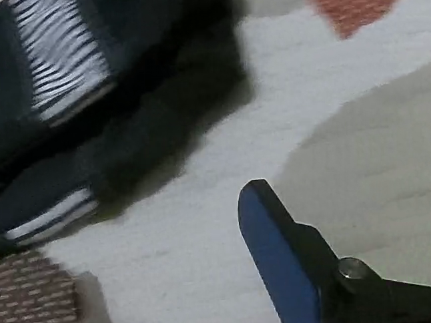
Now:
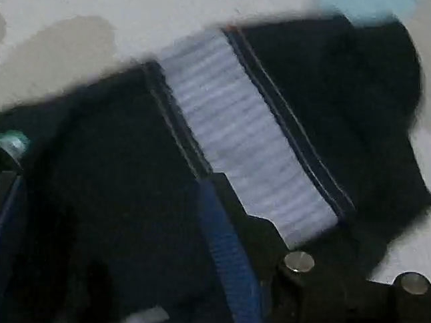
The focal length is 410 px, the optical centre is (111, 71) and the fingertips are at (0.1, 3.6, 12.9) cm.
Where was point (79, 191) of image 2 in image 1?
out of view
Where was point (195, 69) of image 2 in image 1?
[33, 0]
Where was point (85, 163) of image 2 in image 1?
out of view
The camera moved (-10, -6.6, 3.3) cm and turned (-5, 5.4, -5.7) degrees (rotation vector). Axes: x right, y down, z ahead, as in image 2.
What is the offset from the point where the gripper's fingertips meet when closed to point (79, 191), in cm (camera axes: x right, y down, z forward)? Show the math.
In image 1: out of view, so can't triangulate
Depth by eye ≈ 17.9 cm
Right of the camera ≈ -1.4 cm
Down from the camera ≈ 5.4 cm
From the fingertips = (right, down, depth) - fingertips = (-1.4, 5.4, 17.9) - (0.1, 3.6, 12.9) = (-1.5, 1.8, 5.0) cm
Is that point where the fingertips would close? no
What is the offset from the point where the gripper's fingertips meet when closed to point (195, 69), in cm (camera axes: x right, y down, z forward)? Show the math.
In image 1: (33, 0)
Lens distortion: small
Corrected for the turn = (33, 0) rotated by (5, -5.4, 5.7) degrees = (0, -49)
Shift in x = 0 - 195 = -195 px
Pixels from centre = 0 - 111 = -111 px
Depth = (focal length × move right - pixels from centre × move ahead) / shift = (410 × (-10) - (-111) × 3.3) / (-195) = (-4100 - (-366.3)) / (-195) = -3733.7 / (-195) = 19.1 cm
Right of the camera = (x - centre x) × depth / focal length = (195 - 111) × 19.1 / 410 = 3.9 cm
Down from the camera = (y - centre y) × depth / focal length = (69 - 71) × 19.1 / 410 = -0.1 cm
From the fingertips = (right, down, depth) - fingertips = (3.9, -0.1, 19.1) - (0.1, 3.6, 12.9) = (3.8, -3.7, 6.2) cm
Is that point where the fingertips would close? no
